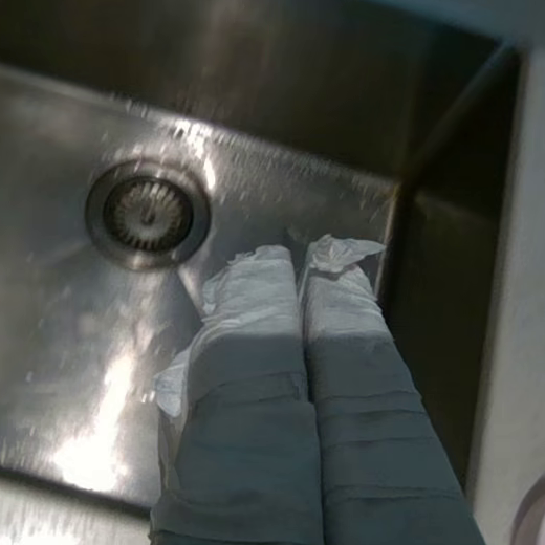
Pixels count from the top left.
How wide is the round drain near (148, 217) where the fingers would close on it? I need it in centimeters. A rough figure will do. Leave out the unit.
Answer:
11
